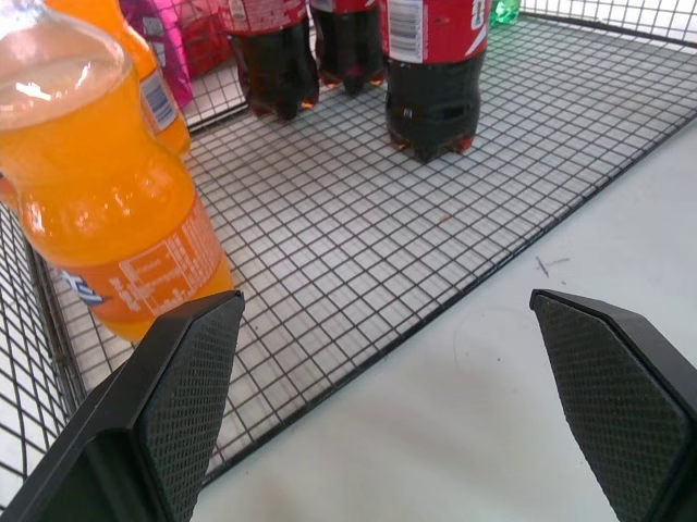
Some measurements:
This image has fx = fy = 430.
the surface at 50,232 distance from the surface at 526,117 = 294mm
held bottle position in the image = not visible
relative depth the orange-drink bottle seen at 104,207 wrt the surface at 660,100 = -150mm
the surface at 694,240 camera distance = 211mm
